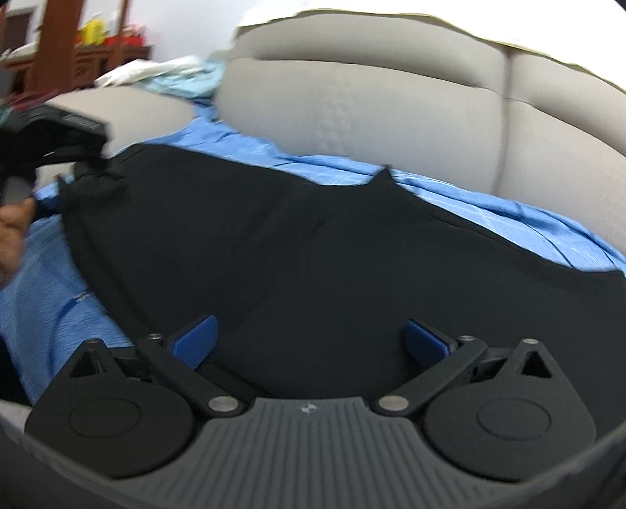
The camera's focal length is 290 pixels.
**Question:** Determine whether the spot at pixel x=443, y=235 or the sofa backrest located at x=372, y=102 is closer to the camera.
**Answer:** The spot at pixel x=443, y=235 is nearer the lens.

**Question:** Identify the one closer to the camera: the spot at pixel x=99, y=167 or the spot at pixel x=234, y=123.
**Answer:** The spot at pixel x=99, y=167, I think.

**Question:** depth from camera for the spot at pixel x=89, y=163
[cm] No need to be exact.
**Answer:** Estimated at 20cm.

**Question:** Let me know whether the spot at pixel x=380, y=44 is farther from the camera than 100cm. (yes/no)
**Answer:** no

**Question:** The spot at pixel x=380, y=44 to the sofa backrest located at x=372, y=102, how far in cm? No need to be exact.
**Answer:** That's roughly 15cm.

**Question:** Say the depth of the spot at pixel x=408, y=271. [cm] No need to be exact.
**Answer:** 20cm or so.

